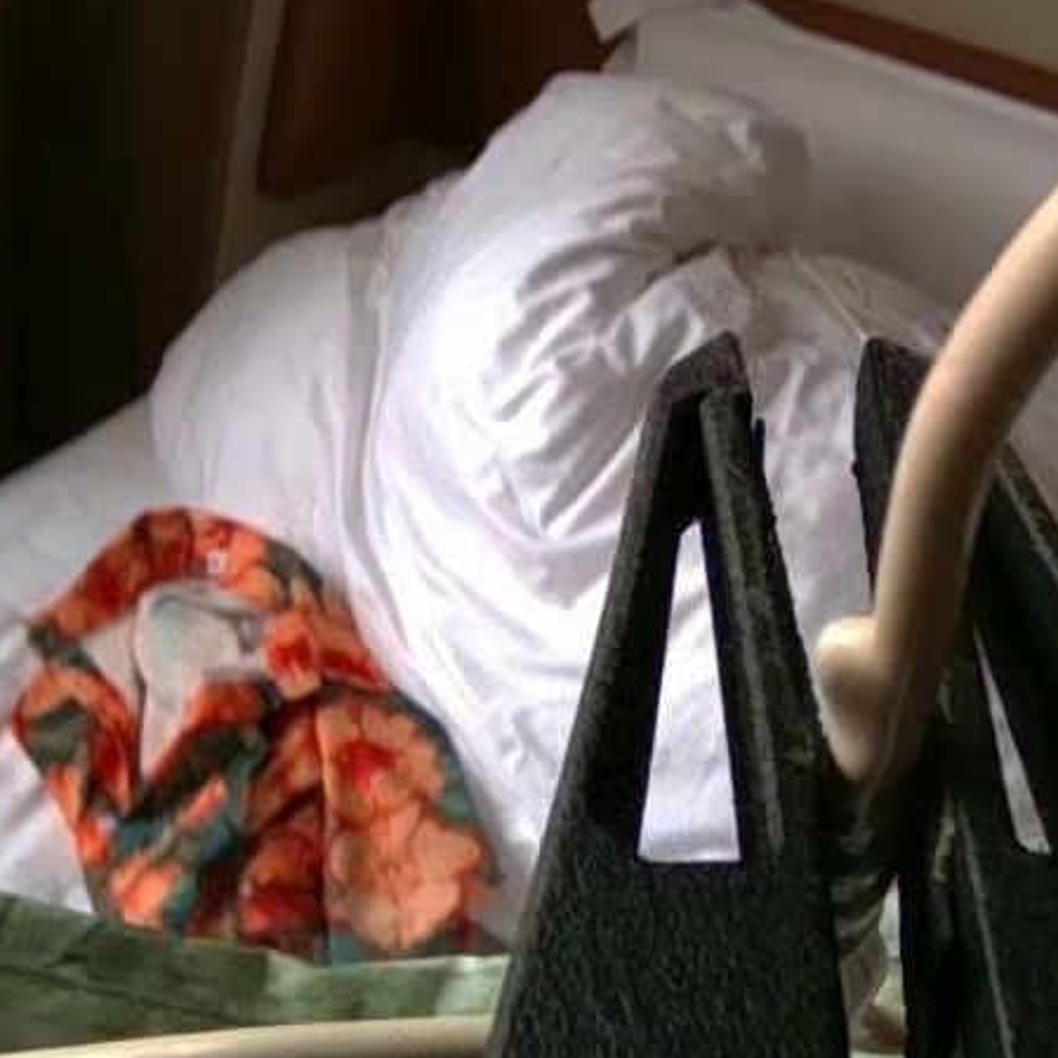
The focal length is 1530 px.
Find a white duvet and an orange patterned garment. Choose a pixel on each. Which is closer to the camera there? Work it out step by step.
White duvet: pixel (465, 331), depth: about 105.3 cm
Orange patterned garment: pixel (255, 785), depth: about 94.0 cm
Depths: 94.0 < 105.3
Answer: orange patterned garment
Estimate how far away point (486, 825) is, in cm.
97.1
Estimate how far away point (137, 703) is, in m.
1.061
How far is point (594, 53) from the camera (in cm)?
164.1
